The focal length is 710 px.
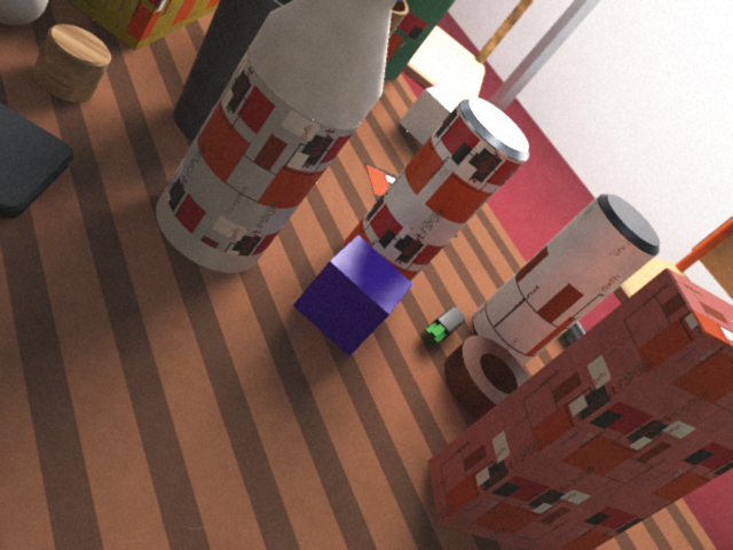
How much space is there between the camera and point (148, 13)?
482 mm

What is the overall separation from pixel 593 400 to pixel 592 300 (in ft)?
0.554

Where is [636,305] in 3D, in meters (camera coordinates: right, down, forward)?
(0.119, 0.013, 0.312)

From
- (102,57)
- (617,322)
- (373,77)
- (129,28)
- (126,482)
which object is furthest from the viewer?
(129,28)

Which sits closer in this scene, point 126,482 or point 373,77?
point 126,482

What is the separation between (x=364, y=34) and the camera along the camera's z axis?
1.067 ft

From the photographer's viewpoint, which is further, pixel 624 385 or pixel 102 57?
pixel 102 57

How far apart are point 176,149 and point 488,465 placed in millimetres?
270

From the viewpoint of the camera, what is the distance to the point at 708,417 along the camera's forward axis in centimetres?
32.0

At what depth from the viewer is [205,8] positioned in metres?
0.588

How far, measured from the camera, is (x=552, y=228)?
2.815m

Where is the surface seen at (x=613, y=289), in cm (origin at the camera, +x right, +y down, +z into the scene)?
(16.2, 0.9, 46.7)

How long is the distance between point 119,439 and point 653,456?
0.244 meters

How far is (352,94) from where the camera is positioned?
33.3 centimetres

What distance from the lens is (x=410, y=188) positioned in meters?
0.436

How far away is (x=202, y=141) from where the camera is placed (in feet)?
1.206

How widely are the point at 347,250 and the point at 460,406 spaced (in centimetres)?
12.5

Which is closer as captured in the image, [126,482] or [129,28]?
[126,482]

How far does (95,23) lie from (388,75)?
323 mm

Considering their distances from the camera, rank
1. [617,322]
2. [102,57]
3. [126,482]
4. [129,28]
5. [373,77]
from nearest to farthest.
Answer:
[126,482], [617,322], [373,77], [102,57], [129,28]

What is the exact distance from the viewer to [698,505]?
2034 mm

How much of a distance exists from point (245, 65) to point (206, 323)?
0.429 ft

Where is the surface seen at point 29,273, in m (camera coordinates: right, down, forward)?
(-0.153, -0.001, 0.323)
